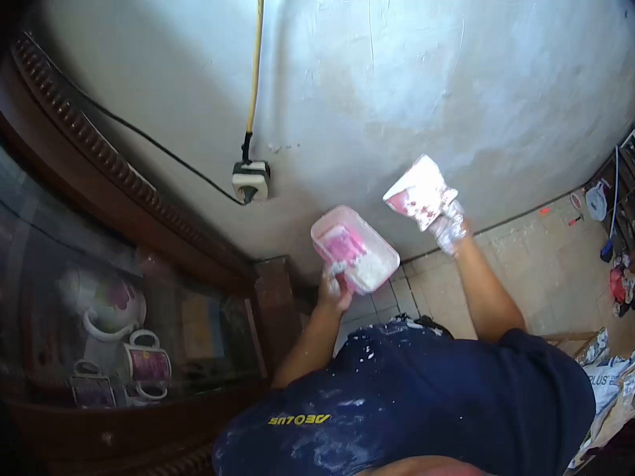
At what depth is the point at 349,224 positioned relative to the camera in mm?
602

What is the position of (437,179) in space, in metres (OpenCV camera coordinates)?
(0.236, -0.116, 0.432)

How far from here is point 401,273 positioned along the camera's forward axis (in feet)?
4.758

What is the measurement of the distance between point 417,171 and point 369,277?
0.248 meters

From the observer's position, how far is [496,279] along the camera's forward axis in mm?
358

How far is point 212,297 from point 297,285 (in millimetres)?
493

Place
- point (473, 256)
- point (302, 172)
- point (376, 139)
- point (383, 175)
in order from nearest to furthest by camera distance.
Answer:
point (473, 256) < point (376, 139) < point (302, 172) < point (383, 175)

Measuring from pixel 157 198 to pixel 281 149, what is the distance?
0.260 metres

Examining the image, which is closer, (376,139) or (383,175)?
(376,139)

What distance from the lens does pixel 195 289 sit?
48.5cm

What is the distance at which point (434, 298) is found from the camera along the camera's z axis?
133.6cm

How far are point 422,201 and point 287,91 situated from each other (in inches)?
12.67

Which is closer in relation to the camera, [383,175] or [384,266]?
[384,266]

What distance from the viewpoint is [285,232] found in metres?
0.787

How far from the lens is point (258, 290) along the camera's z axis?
31.04 inches

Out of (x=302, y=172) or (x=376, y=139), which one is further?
(x=302, y=172)

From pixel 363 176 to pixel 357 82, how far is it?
27.7cm

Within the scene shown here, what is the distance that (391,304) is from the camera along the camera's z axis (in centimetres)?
134.3

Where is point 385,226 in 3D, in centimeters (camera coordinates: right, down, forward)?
(25.5, -4.4, 89.3)

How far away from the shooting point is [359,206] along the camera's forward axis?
72.1 centimetres

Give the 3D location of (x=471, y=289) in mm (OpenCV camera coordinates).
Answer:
(285, 99, 384)

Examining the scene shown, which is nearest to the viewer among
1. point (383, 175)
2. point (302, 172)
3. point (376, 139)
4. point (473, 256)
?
point (473, 256)

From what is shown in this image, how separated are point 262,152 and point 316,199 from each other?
234 mm
